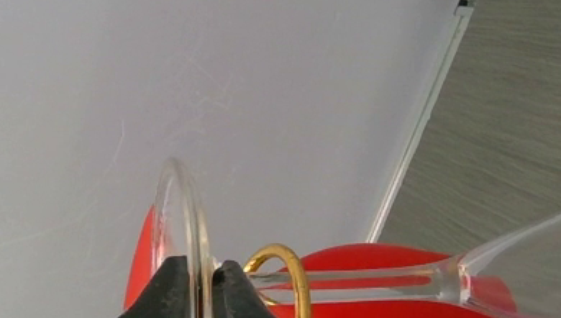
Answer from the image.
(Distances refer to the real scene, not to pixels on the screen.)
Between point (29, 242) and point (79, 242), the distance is 6 cm.
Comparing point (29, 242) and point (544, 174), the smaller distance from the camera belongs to point (544, 174).
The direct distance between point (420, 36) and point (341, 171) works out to 18 cm.
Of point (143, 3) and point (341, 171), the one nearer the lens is point (143, 3).
